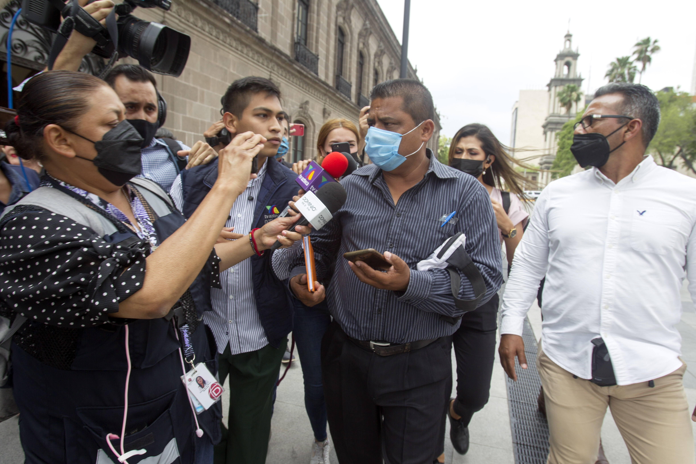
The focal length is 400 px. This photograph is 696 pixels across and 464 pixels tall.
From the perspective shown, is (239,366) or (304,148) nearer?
(239,366)

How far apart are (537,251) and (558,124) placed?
7848 cm

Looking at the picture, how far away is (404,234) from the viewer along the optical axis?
6.21ft

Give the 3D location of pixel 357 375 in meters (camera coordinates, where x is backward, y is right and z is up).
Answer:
(-1.98, 0.05, -0.72)

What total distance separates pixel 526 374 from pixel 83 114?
4411mm

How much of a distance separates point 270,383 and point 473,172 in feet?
7.24

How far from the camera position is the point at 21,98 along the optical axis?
1.37 meters

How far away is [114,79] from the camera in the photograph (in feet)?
9.10

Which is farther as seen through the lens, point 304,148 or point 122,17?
point 304,148

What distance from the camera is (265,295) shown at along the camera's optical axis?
224 centimetres

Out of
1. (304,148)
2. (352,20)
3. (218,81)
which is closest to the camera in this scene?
(218,81)

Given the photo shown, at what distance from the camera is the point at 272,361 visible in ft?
7.68

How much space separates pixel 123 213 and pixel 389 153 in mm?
1227

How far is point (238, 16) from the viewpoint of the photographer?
9.13 metres

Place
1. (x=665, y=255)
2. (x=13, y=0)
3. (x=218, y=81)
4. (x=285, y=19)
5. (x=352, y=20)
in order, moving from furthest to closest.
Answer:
(x=352, y=20)
(x=285, y=19)
(x=218, y=81)
(x=13, y=0)
(x=665, y=255)

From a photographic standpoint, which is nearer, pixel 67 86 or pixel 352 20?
pixel 67 86

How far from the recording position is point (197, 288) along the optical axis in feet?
5.98

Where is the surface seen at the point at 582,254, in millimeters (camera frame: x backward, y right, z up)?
(-2016, 1197, -116)

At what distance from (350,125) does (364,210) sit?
1729 millimetres

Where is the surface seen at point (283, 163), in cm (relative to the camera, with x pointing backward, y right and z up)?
(-308, -51, 53)

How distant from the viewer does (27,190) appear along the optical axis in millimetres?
1964

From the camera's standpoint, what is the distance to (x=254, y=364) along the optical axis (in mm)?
2262

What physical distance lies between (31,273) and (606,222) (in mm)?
2386
